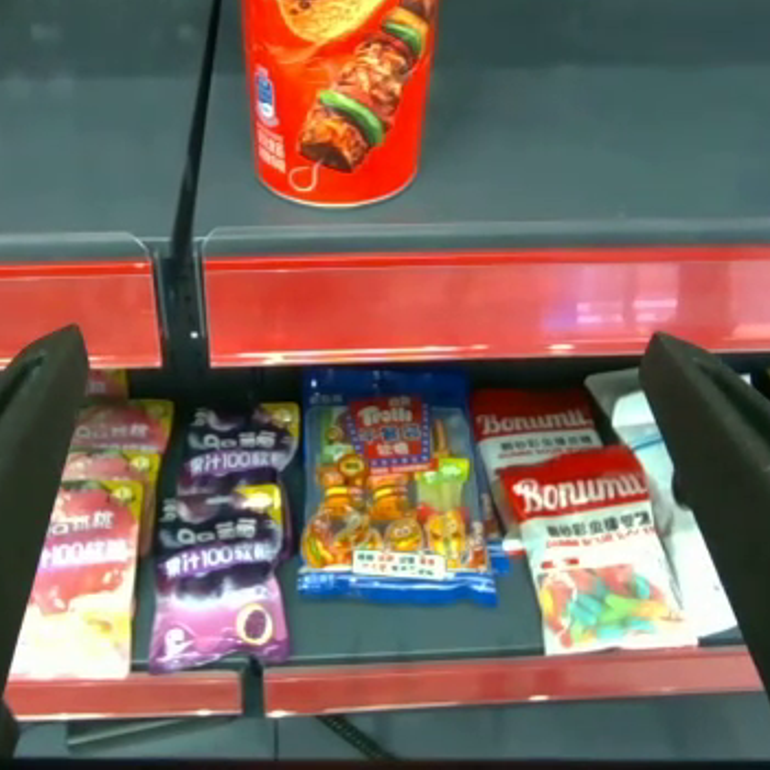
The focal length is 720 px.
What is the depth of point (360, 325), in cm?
23.7
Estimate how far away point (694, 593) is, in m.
0.540
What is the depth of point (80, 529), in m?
0.545
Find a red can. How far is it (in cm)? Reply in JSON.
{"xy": [338, 34], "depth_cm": 19.8}
